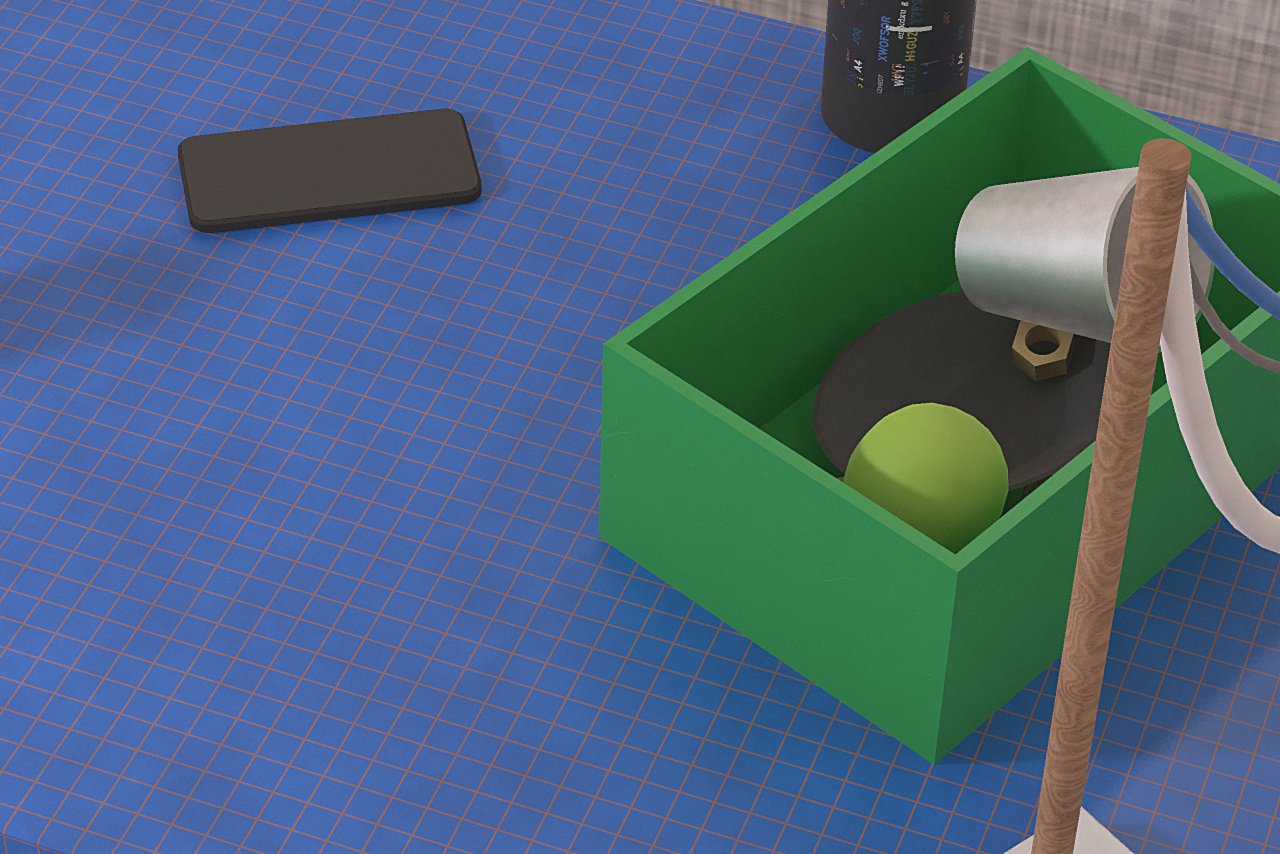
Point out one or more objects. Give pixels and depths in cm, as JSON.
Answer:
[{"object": "phone", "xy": [328, 170], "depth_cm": 178.5}, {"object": "nut", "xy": [1042, 362], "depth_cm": 160.9}]

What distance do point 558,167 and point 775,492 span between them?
1.197 feet

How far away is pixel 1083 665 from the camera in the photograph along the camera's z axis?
131.2 centimetres

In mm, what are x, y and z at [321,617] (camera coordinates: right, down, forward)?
(-143, 86, 1569)

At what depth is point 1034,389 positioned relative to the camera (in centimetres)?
162.5

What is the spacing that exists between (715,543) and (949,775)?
0.146 meters

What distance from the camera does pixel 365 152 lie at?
1.797 metres

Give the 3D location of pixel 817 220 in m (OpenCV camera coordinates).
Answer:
(0.082, -0.095, 1.603)

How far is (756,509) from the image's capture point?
4.953 ft

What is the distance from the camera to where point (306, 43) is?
187.6 centimetres

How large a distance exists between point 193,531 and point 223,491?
29 mm

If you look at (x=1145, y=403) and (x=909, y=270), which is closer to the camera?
(x=1145, y=403)

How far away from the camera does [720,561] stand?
155.0 cm

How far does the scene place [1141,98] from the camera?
2.228 m

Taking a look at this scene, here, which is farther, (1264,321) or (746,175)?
(746,175)

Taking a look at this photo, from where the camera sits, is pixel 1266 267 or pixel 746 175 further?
pixel 746 175

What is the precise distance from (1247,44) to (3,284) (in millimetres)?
841

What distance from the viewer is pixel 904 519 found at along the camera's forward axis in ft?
4.886
